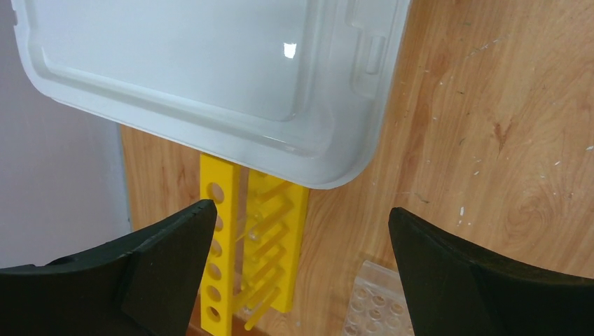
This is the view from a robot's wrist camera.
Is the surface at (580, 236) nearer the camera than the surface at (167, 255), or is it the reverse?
Between the surface at (580, 236) and the surface at (167, 255), the one that comes first in depth is the surface at (167, 255).

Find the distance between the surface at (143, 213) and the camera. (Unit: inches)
The camera is separated from the surface at (143, 213) by 20.3in.

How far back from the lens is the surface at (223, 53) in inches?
From where the picture was taken, the surface at (223, 53) is about 6.2in away.

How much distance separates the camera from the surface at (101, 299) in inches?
Relative to the camera, the surface at (101, 299) sits at a depth of 2.7in.

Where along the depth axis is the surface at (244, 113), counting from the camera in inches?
The surface at (244, 113) is at a depth of 6.4in.

